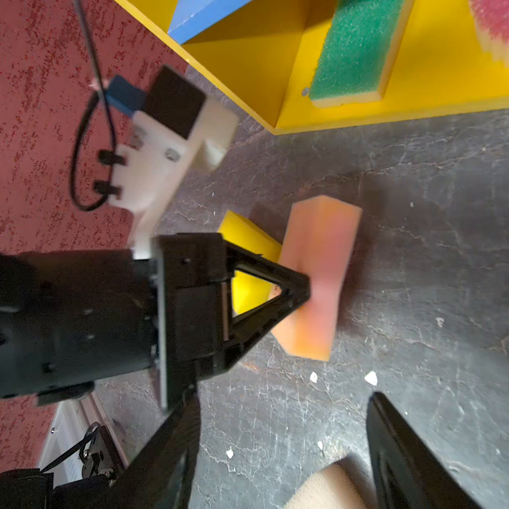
Input: In the picture, does the orange sponge at (322, 227) sit to the left or to the right of the jaws of the gripper?
Output: right
Input: In the camera image, which side of the green sponge at (361, 45) is the hand on: right or left?
Output: left
Input: In which vertical direction within the image would the gripper move toward the orange sponge at (322, 227)?
Output: up
Input: Looking from the orange sponge at (322, 227) in the image, is the green sponge at (361, 45) up or down?
Output: up
